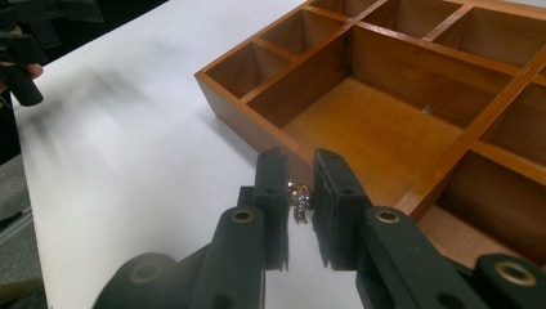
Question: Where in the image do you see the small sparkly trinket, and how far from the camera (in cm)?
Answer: column 299, row 198, 8.7 cm

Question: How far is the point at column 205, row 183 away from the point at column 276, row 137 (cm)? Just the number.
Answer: 8.7

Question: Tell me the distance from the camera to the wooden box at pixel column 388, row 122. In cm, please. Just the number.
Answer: 22.5

